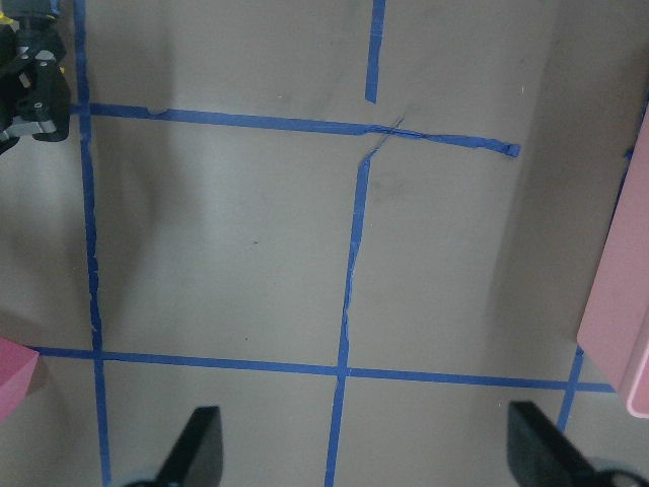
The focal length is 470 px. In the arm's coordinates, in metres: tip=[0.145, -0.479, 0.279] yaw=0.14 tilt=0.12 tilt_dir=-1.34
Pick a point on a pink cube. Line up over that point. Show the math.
Pink cube: at (18, 359)
Going straight down, the gripper lands at: (337, 240)
Offset right in the image ~ -0.303 m
Offset up in the image ~ -0.102 m
Image right, in the arm's axes = (cos(yaw), sin(yaw)) = (cos(0.14), sin(0.14)) = (0.990, 0.140)
Image up, in the arm's axes = (-sin(yaw), cos(yaw)) = (-0.140, 0.990)
Move = offset right * image right + offset up * image up = -0.303 * (0.990, 0.140) + (-0.102) * (-0.140, 0.990) = (-0.286, -0.143) m
New position = tip + move = (0.145, -0.479) + (-0.286, -0.143) = (-0.141, -0.622) m
Distance to move = sqrt((-0.286)**2 + (-0.143)**2) = 0.320 m
Lined up before moving (within 0.02 m)? 0.320 >= 0.02, so no
